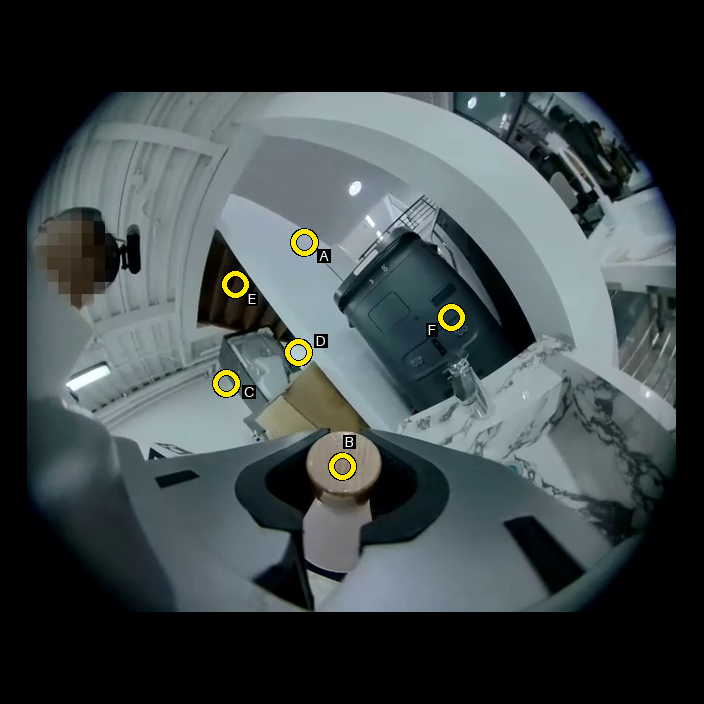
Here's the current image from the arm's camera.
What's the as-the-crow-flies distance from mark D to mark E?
Just about 1.54m.
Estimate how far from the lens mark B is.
0.08m.
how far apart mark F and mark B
Straight line: 0.68m.
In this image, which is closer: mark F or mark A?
Going with mark F.
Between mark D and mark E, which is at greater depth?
Mark D is the more distant one.
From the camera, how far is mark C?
Roughly 2.59m from the viewpoint.
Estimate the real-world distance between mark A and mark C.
It comes to 2.95m.
